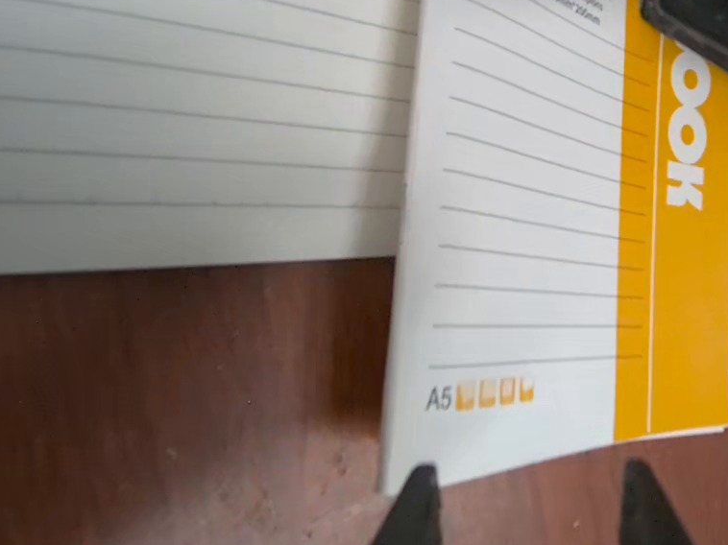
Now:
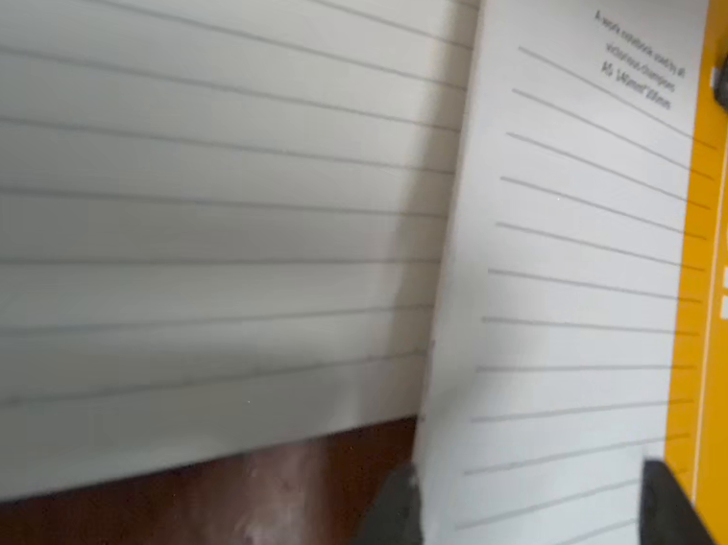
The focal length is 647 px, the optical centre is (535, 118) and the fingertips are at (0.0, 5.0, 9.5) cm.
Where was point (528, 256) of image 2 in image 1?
[480, 126]
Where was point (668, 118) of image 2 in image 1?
[599, 32]
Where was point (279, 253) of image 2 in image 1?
[272, 115]
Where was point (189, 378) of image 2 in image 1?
[215, 210]
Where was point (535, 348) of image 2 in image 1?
[492, 199]
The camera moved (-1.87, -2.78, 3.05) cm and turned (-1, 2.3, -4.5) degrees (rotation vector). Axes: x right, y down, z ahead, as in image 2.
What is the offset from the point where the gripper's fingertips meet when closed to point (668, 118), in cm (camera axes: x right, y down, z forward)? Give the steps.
In image 1: (599, 32)
Lens distortion: small
Without the rotation = (599, 32) rotated by (1, -2.3, 4.5) degrees = (580, 25)
Disparity in y = 25 - 118 = -93 px
Pixels from centre = 25 - 118 = -93 px
Depth = (focal length * move down - pixels from centre * move ahead) / disparity = (647 * (-2.78) - (-93) * 3.05) / (-93) = (-1798.66 - (-283.65)) / (-93) = -1515.01 / (-93) = 16.3 cm
Right of the camera = (x - centre x) * depth / focal length = (668 - 535) * 16.3 / 647 = 3.4 cm
Down from the camera = (y - centre y) * depth / focal length = (118 - 118) * 16.3 / 647 = 0.0 cm
Offset = (right, down, depth) - fingertips = (3.4, 0.0, 16.3) - (0.0, 5.0, 9.5) = (3.4, -5.0, 6.8) cm
Between the fingers? no
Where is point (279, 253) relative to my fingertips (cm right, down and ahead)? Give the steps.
In image 1: (272, 115)
Lens distortion: small
Without the rotation = (272, 115) rotated by (1, -2.3, 4.5) degrees = (243, 82)
Disparity in y = 82 - 253 = -171 px
Pixels from centre = 82 - 118 = -36 px
Depth = (focal length * move down - pixels from centre * move ahead) / disparity = (647 * (-2.78) - (-36) * 3.05) / (-171) = (-1798.66 - (-109.8)) / (-171) = -1688.86 / (-171) = 9.9 cm
Right of the camera ≈ -3.9 cm
Down from the camera ≈ 1.9 cm
Offset = (right, down, depth) - fingertips = (-3.9, 1.9, 9.9) - (0.0, 5.0, 9.5) = (-3.9, -3.1, 0.4) cm
Between the fingers? no
